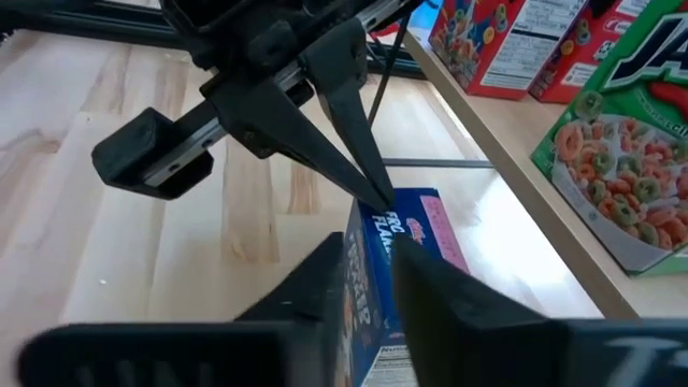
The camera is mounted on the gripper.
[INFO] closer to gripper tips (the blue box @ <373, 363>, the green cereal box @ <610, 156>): The blue box.
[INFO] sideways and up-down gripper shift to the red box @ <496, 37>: 74 mm to the right, then 68 mm up.
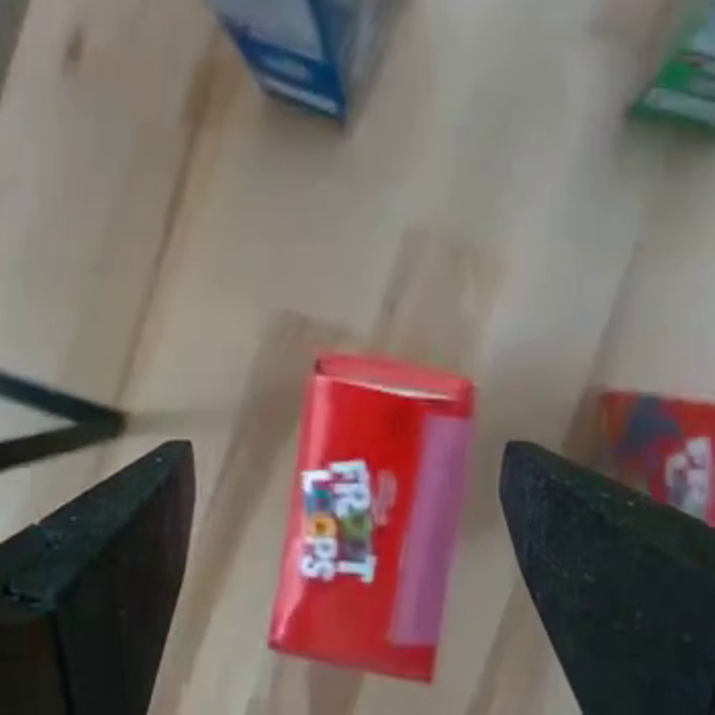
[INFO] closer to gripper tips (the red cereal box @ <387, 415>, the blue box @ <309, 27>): The red cereal box.
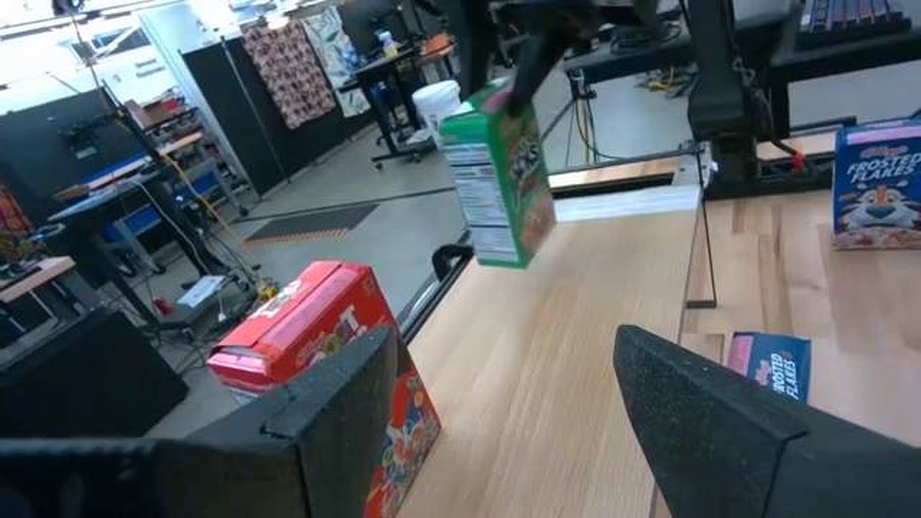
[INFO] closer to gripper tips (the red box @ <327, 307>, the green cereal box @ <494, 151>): The red box.
